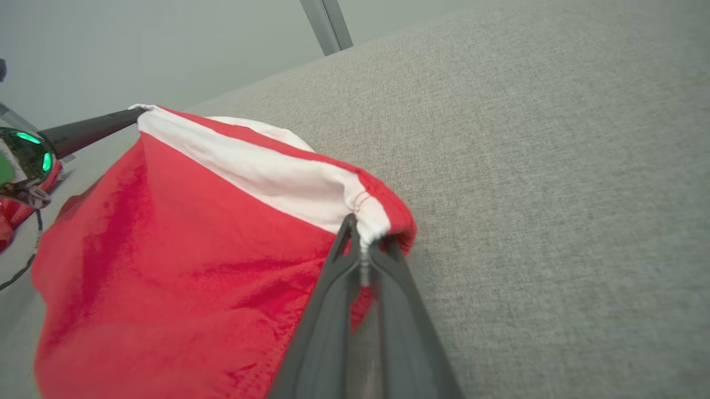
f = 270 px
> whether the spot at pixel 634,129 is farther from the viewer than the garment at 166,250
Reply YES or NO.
NO
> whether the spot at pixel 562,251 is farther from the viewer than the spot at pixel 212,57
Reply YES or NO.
NO
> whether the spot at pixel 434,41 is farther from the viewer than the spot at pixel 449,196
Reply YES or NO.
YES
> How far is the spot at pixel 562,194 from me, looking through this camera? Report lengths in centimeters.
approximately 10.6 cm
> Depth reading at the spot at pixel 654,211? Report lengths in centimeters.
approximately 9.1 cm
